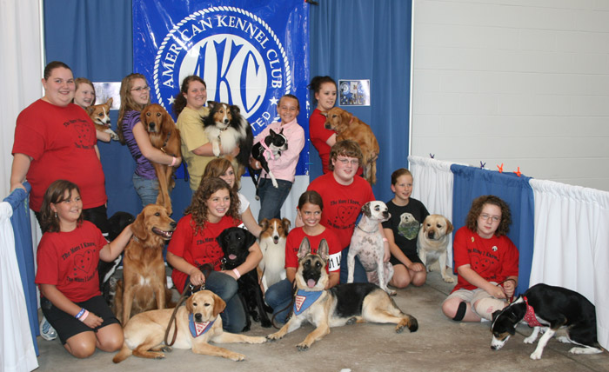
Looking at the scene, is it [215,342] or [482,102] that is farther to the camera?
[482,102]

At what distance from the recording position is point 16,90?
12.5ft

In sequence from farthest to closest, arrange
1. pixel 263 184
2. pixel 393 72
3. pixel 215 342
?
pixel 393 72 > pixel 263 184 > pixel 215 342

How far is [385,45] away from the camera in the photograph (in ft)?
17.9

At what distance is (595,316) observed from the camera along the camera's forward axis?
3.02m

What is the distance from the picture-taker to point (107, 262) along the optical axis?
11.3 ft

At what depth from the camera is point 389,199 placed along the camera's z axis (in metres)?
5.56

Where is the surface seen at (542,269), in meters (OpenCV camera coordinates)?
(1.57, 0.55, 3.38)

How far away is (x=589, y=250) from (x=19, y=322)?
3.25m

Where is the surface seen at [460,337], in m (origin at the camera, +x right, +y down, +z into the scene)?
(1.00, 0.97, 3.28)

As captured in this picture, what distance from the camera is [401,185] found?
14.4ft

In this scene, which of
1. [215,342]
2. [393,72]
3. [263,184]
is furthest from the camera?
[393,72]

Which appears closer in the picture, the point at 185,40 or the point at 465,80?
the point at 185,40

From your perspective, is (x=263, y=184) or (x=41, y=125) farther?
(x=263, y=184)

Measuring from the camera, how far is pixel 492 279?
3.61 meters

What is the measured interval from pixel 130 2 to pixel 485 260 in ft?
12.8

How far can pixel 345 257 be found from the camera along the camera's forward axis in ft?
13.5

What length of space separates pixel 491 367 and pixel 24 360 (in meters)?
2.51

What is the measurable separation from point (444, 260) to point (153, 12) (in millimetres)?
3559

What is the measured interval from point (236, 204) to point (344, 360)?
1318 mm

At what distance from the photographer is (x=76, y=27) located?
15.5 feet

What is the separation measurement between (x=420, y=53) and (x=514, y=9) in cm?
129

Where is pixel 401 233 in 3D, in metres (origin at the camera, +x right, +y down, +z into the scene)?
(0.83, 0.41, 4.38)
